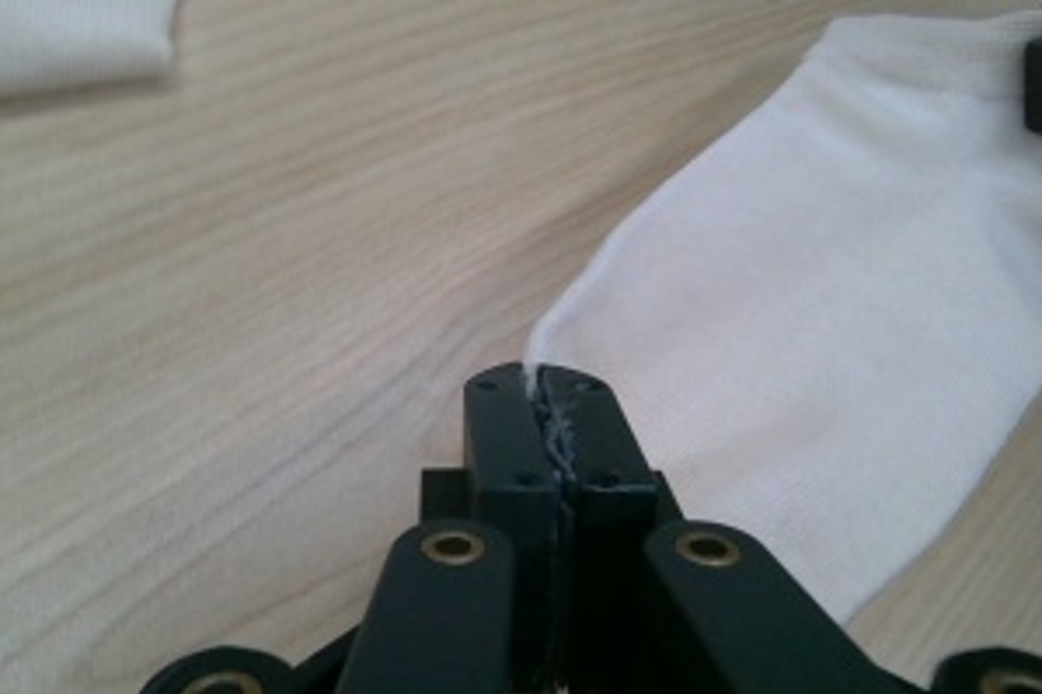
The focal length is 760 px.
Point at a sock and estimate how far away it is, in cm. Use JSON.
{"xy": [827, 312], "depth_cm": 15.5}
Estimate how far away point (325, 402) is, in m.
0.12
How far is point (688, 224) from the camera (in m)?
0.15
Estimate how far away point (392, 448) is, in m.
0.12
